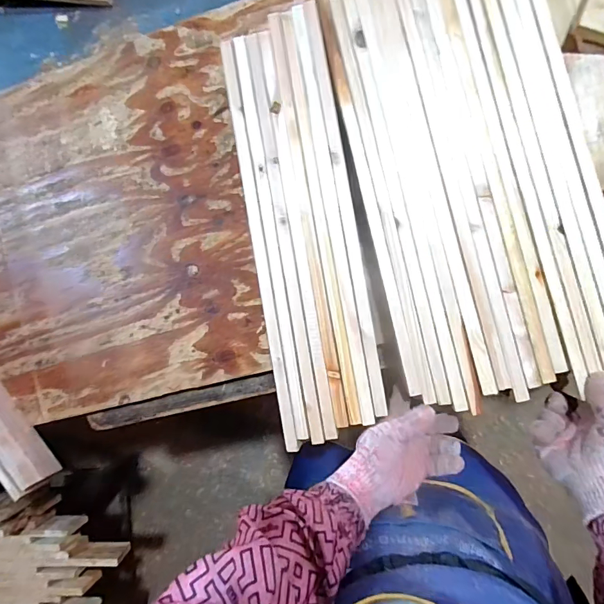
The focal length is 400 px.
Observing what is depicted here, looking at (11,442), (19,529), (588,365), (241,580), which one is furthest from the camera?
(19,529)

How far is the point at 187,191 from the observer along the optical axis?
0.58 metres

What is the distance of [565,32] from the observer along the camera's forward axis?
48.7cm

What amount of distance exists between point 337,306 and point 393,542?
25.5cm

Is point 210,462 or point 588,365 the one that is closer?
point 588,365

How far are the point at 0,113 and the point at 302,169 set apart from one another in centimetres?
51.0

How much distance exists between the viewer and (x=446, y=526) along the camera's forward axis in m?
0.43

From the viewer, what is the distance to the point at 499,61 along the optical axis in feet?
1.49

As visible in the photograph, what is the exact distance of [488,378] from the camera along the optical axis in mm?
452

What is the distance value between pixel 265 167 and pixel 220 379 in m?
0.29

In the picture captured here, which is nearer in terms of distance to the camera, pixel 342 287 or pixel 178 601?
pixel 178 601

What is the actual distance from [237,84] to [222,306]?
0.28m

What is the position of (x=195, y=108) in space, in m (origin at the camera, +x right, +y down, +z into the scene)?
(-0.152, -0.276, 0.575)

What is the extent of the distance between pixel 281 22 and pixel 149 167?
261mm

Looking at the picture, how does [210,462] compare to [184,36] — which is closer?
[184,36]

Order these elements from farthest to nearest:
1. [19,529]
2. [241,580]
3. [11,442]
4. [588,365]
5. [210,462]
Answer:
[210,462] → [19,529] → [11,442] → [588,365] → [241,580]

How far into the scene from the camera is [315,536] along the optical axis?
37.0cm

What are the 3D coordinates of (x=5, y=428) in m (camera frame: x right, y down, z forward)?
(-0.424, 0.182, 0.578)

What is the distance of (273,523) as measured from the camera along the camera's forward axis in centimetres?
38.0

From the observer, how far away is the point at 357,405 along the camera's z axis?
1.566 feet

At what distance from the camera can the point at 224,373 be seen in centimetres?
56.5

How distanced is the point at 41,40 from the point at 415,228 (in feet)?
2.17

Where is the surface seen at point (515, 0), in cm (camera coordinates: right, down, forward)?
(23.8, -33.5, 45.0)
